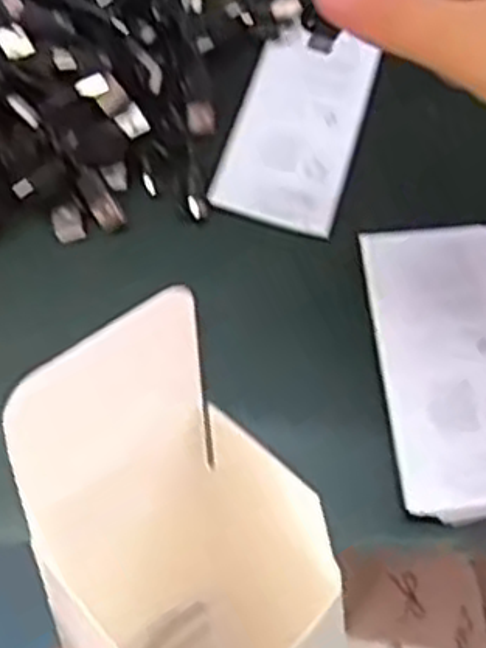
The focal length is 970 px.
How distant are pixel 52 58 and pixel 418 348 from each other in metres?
0.194

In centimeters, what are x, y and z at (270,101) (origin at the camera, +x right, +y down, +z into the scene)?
(1.4, -10.8, 46.5)

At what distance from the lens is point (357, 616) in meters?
0.476

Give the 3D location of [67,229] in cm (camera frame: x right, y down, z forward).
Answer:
(-7.7, -4.2, 43.3)

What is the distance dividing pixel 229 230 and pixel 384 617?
0.207m

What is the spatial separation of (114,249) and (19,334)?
0.056 meters

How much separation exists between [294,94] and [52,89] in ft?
0.397

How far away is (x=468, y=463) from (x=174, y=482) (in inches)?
5.71

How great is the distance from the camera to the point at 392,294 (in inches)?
15.91

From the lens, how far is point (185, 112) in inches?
17.64

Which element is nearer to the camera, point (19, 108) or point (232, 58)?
point (19, 108)

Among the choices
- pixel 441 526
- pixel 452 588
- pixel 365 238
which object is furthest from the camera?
pixel 452 588

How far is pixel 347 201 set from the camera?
0.440m

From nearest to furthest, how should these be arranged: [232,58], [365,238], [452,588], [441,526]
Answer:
[441,526]
[365,238]
[232,58]
[452,588]

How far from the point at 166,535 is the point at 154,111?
21.5cm

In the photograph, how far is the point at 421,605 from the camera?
50.0 centimetres

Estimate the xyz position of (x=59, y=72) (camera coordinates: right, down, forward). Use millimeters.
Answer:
(-76, -105, 404)

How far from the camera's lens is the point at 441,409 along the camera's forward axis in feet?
1.270

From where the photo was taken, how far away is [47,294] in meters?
0.431

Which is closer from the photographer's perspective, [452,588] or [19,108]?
[19,108]

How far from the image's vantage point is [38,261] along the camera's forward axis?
1.419 feet

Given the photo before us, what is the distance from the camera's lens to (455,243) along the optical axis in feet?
1.358
